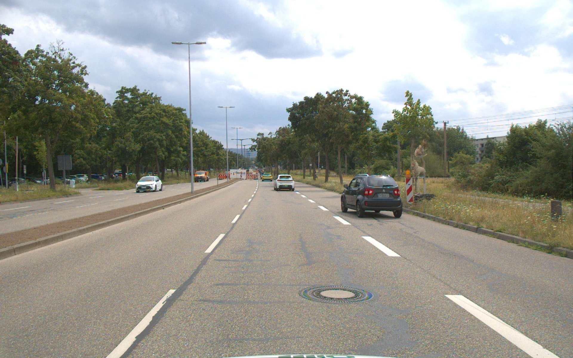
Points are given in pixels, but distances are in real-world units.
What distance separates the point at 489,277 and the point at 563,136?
35043 mm

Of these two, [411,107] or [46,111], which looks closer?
[411,107]

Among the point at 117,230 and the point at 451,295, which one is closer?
the point at 451,295

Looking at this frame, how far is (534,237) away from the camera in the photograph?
11320 millimetres

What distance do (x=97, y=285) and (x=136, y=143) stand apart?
6642cm

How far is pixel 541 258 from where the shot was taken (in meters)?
9.49

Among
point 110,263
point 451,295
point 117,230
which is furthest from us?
point 117,230

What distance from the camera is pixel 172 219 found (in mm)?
16666

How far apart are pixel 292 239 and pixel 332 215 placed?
23.9ft

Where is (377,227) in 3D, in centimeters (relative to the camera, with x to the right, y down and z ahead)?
(263, 150, 1469)

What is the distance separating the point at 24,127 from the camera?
4068 centimetres

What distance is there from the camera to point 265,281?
7.19 m

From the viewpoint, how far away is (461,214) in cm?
1607

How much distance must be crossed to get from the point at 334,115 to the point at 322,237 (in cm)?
3410

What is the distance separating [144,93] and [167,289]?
245 ft

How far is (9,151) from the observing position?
6798 centimetres

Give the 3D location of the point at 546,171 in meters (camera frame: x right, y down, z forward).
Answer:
(20.73, -0.36, 39.05)

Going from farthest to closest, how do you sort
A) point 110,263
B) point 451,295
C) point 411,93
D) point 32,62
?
point 32,62 → point 411,93 → point 110,263 → point 451,295

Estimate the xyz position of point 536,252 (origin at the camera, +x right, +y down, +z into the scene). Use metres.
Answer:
(5.25, 1.56, 10.32)

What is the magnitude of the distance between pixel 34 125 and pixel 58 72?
4.51m

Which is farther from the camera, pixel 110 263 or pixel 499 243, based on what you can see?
pixel 499 243

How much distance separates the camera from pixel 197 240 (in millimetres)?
11424

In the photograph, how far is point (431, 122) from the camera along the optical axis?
980 inches
